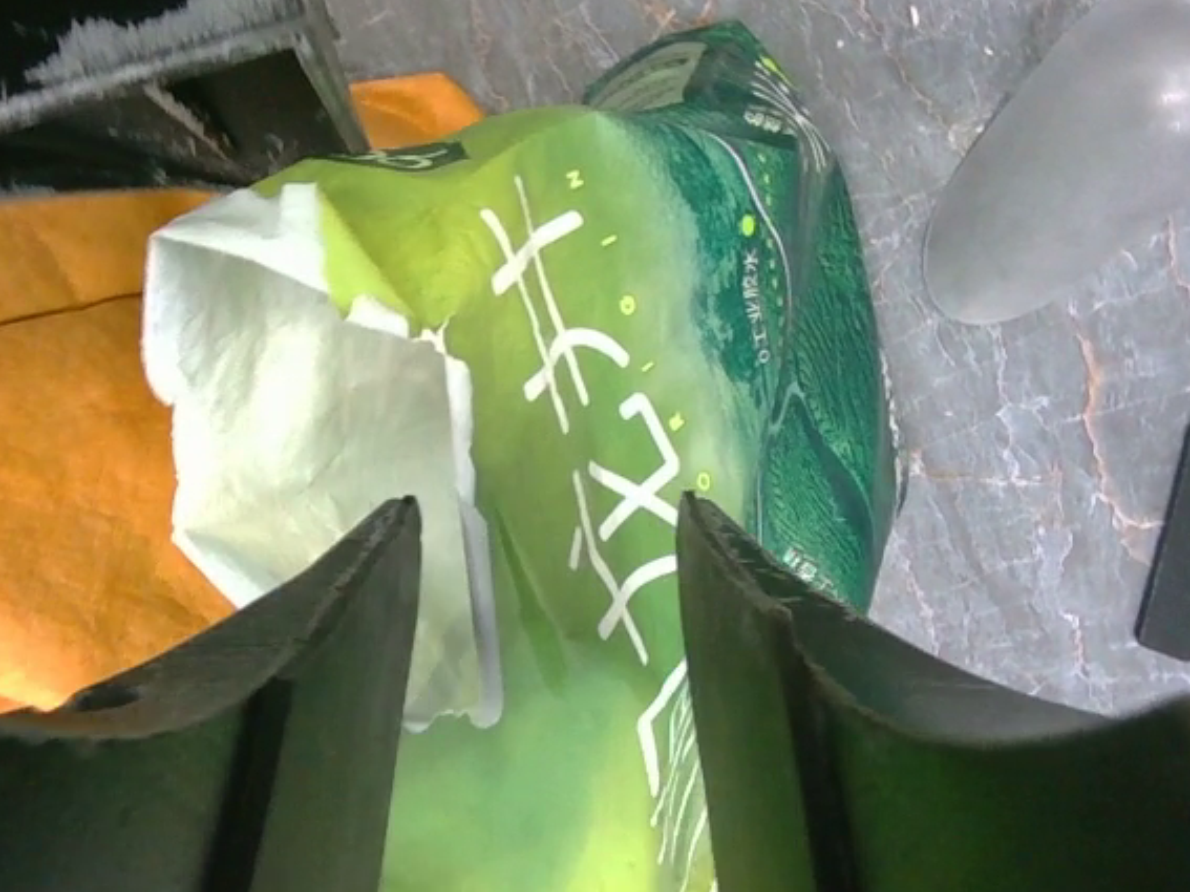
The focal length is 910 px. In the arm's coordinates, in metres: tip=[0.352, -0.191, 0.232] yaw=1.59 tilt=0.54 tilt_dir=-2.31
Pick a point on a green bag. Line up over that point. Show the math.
Green bag: pixel (523, 324)
Spot straight below the gripper: (582, 468)
Error right in the image ≈ -0.013 m
Error up in the image ≈ 0.024 m
Image right, in the arm's axes = (cos(yaw), sin(yaw)) = (cos(1.59), sin(1.59)) = (-0.019, 1.000)
Image up, in the arm's axes = (-sin(yaw), cos(yaw)) = (-1.000, -0.019)
Move = error right × image right + error up × image up = -0.013 × (-0.019, 1.000) + 0.024 × (-1.000, -0.019) = (-0.024, -0.013) m
Goal = tip + move = (0.352, -0.191) + (-0.024, -0.013) = (0.328, -0.204) m
Length of the move = √((-0.024)² + (-0.013)²) = 0.027 m
Lined up already (within 0.02 m)? 0.027 ≥ 0.02, so no
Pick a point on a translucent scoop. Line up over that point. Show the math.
Translucent scoop: pixel (1136, 114)
Spot straight below the gripper: (582, 468)
Error right in the image ≈ 0.095 m
Error up in the image ≈ 0.038 m
Image right, in the arm's axes = (cos(yaw), sin(yaw)) = (cos(1.59), sin(1.59)) = (-0.019, 1.000)
Image up, in the arm's axes = (-sin(yaw), cos(yaw)) = (-1.000, -0.019)
Move = error right × image right + error up × image up = 0.095 × (-0.019, 1.000) + 0.038 × (-1.000, -0.019) = (-0.040, 0.094) m
Goal = tip + move = (0.352, -0.191) + (-0.040, 0.094) = (0.312, -0.097) m
Length of the move = √((-0.040)² + 0.094²) = 0.102 m
Lined up already (within 0.02 m)? 0.102 ≥ 0.02, so no
